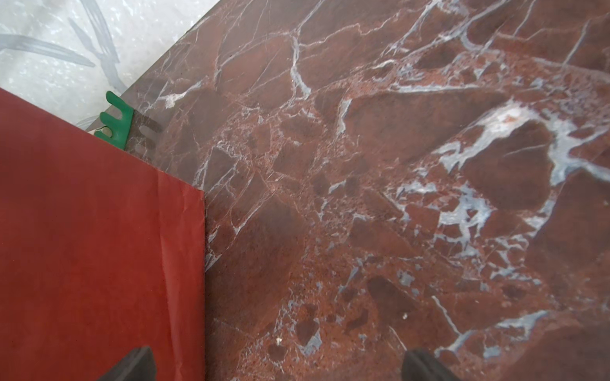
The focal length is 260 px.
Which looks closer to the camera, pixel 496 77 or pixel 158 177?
pixel 496 77

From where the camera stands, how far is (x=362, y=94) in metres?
0.218

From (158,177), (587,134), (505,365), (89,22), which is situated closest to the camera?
(505,365)

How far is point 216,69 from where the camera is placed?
1.035 feet

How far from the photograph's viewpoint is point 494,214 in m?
0.157

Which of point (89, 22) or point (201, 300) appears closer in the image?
point (201, 300)

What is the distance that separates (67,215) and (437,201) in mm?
214

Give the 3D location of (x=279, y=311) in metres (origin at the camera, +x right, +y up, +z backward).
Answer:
(-0.020, -0.082, -0.186)

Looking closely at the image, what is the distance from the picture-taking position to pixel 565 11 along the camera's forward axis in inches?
7.05

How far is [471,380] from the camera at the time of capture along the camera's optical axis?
0.444 ft

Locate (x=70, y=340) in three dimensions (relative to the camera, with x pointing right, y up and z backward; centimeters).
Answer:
(-11.9, -7.1, -11.7)

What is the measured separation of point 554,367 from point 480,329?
0.092 ft

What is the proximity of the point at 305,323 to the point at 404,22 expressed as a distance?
8.84 inches

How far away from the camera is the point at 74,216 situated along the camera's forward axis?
0.136m

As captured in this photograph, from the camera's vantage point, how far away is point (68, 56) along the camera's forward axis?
1.234 ft

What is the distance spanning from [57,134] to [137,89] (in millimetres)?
300

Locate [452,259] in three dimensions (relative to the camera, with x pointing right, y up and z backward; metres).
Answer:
(0.081, -0.037, -0.156)

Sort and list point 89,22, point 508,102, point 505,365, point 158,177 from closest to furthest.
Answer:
point 505,365 < point 508,102 < point 158,177 < point 89,22

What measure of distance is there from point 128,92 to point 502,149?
0.476 m

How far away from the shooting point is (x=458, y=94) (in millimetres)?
187

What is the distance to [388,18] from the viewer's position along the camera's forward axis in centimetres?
23.2

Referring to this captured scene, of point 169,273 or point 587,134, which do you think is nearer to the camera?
point 587,134

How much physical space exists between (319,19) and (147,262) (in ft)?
0.829
